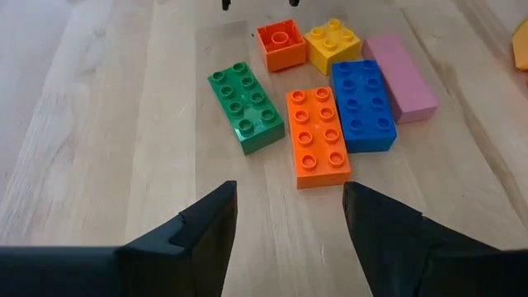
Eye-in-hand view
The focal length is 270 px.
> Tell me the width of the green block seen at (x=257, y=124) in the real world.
3.0 cm
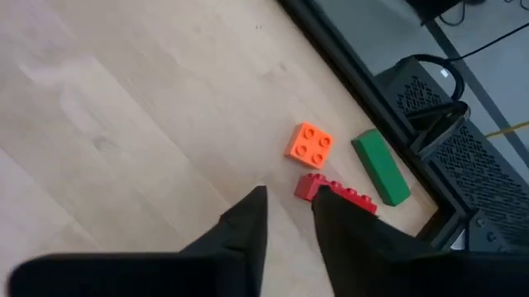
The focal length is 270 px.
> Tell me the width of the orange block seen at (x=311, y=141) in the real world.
3.4 cm
